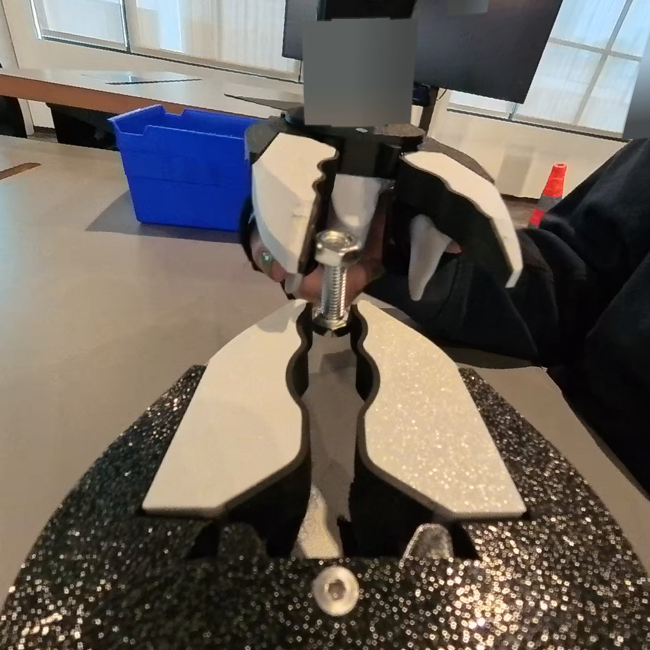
**Question:** what depth is the blue bin at pixel (181, 180) at
**Answer:** Roughly 405 mm from the viewpoint.

**Question:** Work out how far the grey table at pixel (32, 320) is from the camera's viewpoint.
**Answer:** The depth is 265 mm.

**Question:** Which object lies further away from the lens, the surface at (559, 81) or the nut at pixel (330, 322)?
**Answer:** Farther: the surface at (559, 81)

**Question:** What's the depth of the monitor at pixel (513, 7) in this frame?
**Answer:** I'd estimate 2356 mm.

